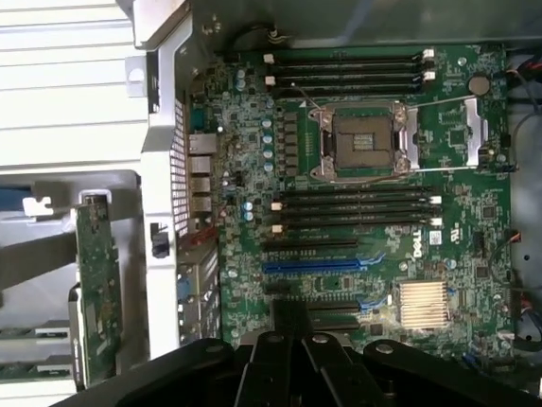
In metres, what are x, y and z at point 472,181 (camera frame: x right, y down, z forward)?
(0.194, -0.021, 0.361)

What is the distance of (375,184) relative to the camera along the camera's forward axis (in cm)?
35.9

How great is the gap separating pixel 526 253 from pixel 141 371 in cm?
39.9

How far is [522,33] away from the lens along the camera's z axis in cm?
34.1

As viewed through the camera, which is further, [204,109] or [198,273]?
[204,109]

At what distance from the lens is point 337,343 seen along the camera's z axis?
109 mm

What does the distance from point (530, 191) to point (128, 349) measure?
0.420 meters

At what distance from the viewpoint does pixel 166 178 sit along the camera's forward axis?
0.672 ft

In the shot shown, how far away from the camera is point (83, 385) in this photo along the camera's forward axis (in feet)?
0.989

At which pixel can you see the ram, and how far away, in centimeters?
[5, 369], 35.9 centimeters

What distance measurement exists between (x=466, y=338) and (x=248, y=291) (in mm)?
218

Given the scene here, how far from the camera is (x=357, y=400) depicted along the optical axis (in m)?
0.077

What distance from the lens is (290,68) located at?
35.0cm

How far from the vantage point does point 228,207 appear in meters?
0.353

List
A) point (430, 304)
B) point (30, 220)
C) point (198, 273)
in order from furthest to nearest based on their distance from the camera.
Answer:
point (430, 304), point (30, 220), point (198, 273)

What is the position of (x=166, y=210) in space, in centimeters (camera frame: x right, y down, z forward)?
(-5.9, 0.4, 20.6)

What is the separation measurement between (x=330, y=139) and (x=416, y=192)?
9.6 centimetres

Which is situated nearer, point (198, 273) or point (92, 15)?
point (198, 273)
